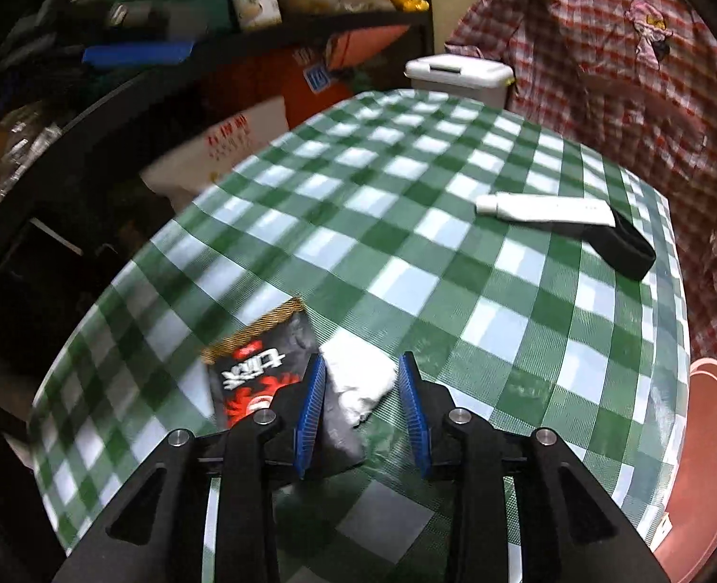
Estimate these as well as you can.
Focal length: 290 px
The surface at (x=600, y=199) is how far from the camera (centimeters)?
20.3 centimeters.
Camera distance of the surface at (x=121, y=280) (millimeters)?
208 millimeters.
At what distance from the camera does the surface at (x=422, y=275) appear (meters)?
0.174 meters.
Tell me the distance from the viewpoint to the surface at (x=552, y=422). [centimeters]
11.2 centimeters.
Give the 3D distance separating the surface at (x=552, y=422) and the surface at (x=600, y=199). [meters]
0.231 meters.
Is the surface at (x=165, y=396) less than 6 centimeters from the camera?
No.
